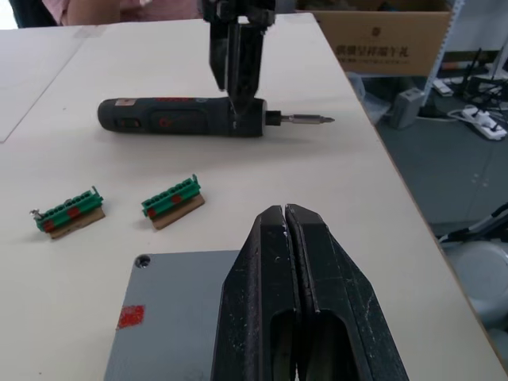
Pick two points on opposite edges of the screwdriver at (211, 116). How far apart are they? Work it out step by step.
Real size ≈ 24.1 cm
Opposite edges: (97, 113), (333, 120)
Apparent size = √((333 − 97)² + (120 − 113)²) = 236 px
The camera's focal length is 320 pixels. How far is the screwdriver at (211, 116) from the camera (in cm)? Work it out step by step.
Distance = focal length × real size ÷ apparent size = 320 × 24.1 ÷ 236 = 32.7 cm
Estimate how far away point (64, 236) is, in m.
0.244
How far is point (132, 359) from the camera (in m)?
0.130
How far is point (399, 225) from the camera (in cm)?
24.4
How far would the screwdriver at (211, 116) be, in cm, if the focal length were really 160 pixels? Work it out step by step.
Distance = focal length × real size ÷ apparent size = 160 × 24.1 ÷ 236 = 16.3 cm
